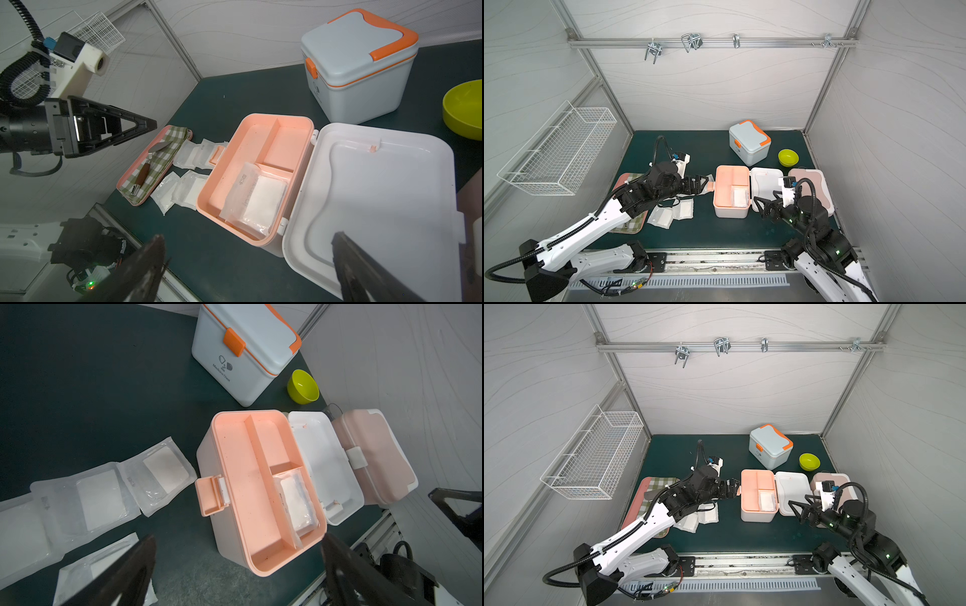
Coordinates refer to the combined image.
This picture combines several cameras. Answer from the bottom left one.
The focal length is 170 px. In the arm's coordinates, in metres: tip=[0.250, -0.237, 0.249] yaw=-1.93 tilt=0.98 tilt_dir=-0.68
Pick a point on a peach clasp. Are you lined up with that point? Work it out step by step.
Peach clasp: at (208, 498)
Going straight down, the gripper lands at: (178, 539)
Offset right in the image ≈ 0.016 m
Offset up in the image ≈ 0.049 m
Image right, in the arm's axes = (cos(yaw), sin(yaw)) = (cos(-1.93), sin(-1.93)) = (-0.352, -0.936)
Image up, in the arm's axes = (-sin(yaw), cos(yaw)) = (0.936, -0.352)
Move = offset right × image right + offset up × image up = 0.016 × (-0.352, -0.936) + 0.049 × (0.936, -0.352) = (0.040, -0.032) m
Goal = tip + move = (0.250, -0.237) + (0.040, -0.032) = (0.290, -0.269) m
Length of the move = √(0.040² + (-0.032)²) = 0.051 m
Lined up (within 0.02 m)? 0.051 ≥ 0.02, so no
